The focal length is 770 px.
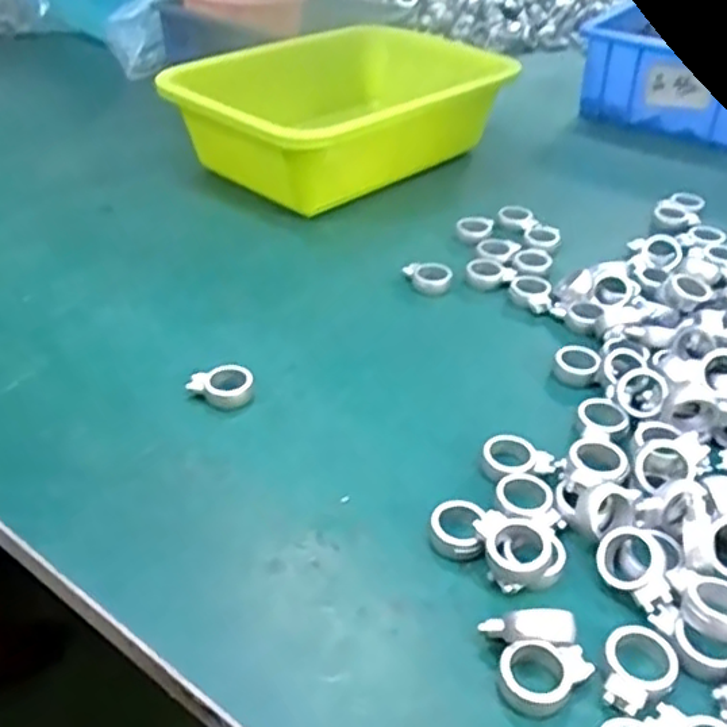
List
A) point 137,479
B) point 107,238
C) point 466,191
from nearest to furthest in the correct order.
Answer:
1. point 137,479
2. point 107,238
3. point 466,191

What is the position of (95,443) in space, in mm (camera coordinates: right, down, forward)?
(-133, 40, 381)

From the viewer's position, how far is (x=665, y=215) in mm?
582

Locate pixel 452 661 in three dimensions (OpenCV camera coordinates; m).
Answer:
(0.033, 0.113, 0.290)

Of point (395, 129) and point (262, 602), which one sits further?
point (395, 129)

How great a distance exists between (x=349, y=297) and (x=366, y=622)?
24.5cm

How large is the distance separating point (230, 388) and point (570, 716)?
0.229 meters

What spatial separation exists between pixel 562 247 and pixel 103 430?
0.335 metres

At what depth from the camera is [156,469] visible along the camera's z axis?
36.6cm

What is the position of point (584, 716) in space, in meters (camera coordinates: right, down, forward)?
(0.078, 0.125, 0.271)

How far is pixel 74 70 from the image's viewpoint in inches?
34.49

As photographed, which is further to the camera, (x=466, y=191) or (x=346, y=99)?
(x=346, y=99)

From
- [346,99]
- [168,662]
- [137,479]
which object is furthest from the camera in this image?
[346,99]

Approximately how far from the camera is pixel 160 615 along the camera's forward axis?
0.302 meters

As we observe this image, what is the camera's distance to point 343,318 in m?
0.481

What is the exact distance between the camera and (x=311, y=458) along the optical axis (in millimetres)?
376

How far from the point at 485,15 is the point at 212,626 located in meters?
0.878

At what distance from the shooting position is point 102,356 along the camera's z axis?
440 mm

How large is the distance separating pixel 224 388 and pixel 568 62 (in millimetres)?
732

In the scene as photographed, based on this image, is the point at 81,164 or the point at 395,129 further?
the point at 81,164

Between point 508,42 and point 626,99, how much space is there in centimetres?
27.3

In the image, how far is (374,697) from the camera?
28.0 centimetres

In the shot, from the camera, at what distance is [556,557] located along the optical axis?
312 millimetres
